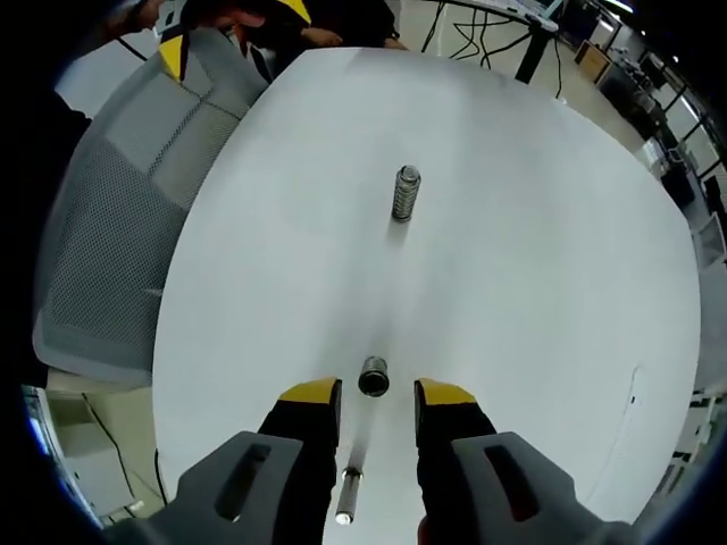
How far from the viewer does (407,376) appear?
6.40 inches

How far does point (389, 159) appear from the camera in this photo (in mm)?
204

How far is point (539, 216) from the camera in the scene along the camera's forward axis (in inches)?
7.49

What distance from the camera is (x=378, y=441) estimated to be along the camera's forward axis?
0.495 ft

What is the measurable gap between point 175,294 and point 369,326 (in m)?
0.19

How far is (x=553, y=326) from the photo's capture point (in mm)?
167

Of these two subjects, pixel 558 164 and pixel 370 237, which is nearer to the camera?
pixel 370 237

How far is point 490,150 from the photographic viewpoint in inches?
8.18

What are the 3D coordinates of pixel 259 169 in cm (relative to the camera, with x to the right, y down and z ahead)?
(-11.4, -10.9, 20.6)

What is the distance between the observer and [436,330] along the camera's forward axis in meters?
0.17

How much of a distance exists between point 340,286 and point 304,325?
39mm

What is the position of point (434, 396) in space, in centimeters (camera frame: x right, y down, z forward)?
(2.5, 4.9, 8.8)

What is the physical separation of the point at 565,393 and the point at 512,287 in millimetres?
121

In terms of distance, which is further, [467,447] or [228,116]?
[228,116]

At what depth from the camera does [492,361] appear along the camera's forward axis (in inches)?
6.41

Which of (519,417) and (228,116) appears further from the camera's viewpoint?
(228,116)

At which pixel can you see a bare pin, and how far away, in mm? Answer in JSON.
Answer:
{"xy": [373, 377], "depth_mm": 108}

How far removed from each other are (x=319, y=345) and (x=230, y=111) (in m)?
0.32
